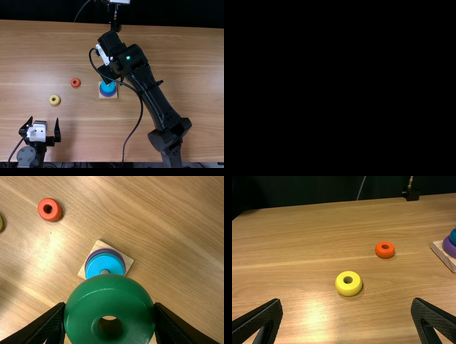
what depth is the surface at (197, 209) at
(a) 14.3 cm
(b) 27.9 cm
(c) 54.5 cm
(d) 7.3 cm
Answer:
b
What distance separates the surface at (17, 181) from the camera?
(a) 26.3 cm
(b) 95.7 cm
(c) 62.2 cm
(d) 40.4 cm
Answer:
a
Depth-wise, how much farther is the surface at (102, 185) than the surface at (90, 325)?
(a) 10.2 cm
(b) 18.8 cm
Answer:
b
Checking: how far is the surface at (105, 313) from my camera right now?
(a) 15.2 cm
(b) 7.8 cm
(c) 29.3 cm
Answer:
b
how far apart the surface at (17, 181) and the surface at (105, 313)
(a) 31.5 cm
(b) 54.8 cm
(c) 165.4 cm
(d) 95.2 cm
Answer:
a
